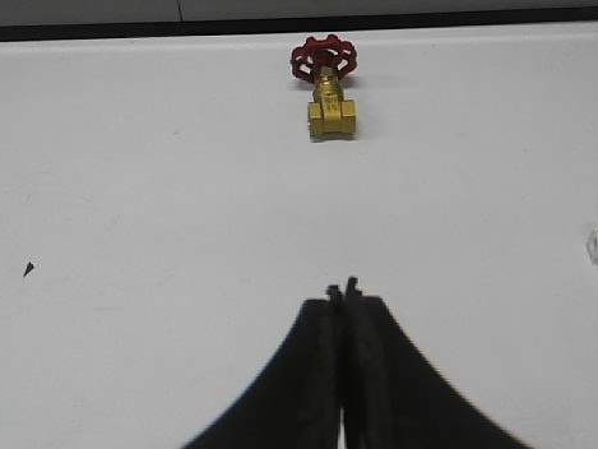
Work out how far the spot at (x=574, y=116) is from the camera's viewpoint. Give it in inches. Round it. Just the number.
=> 19
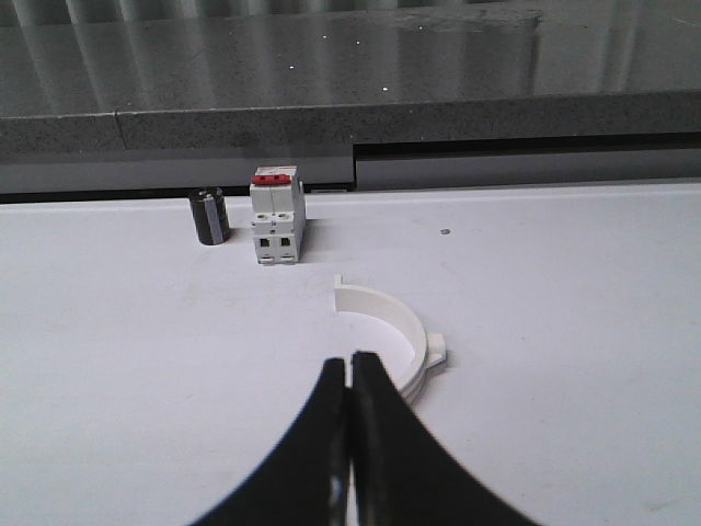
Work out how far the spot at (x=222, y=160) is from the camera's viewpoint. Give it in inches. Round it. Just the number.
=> 22
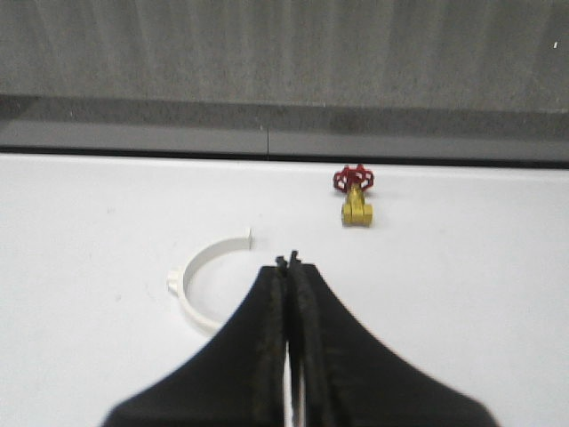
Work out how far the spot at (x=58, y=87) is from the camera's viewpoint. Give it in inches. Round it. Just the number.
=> 23
